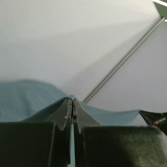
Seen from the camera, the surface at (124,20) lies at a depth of 731 mm.
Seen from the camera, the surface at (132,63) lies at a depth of 962 mm.
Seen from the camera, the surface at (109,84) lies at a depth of 1026 mm.
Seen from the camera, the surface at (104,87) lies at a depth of 1047 mm.
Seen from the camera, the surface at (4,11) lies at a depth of 430 mm.
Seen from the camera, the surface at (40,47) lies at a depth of 589 mm.
